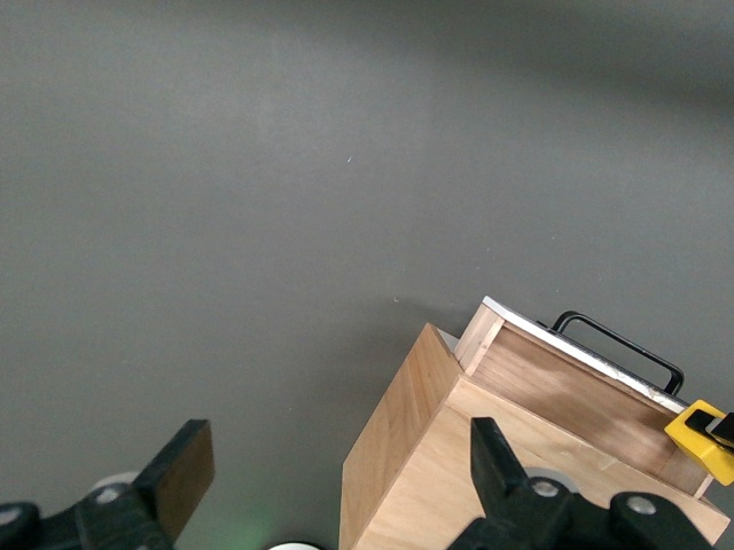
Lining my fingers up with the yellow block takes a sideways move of thirty centimetres to the right.
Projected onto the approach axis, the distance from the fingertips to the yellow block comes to twenty centimetres.
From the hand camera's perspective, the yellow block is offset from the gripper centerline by eleven centimetres down.
